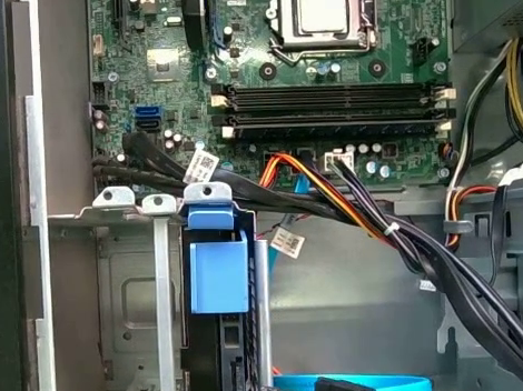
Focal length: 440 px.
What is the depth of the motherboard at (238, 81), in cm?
30.1
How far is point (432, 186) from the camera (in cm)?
31.2
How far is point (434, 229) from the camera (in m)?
0.314
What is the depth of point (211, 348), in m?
0.167
